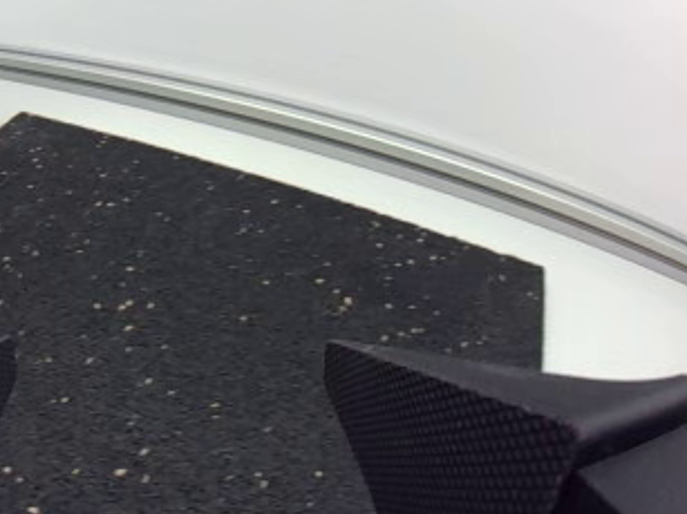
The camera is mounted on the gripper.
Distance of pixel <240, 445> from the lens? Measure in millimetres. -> 296
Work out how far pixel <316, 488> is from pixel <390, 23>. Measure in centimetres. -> 42.0
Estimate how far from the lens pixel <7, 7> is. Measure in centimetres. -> 54.4
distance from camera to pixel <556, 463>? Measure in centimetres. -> 5.7
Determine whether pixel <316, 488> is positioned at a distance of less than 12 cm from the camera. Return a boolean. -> False
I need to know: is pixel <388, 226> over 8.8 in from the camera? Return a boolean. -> True
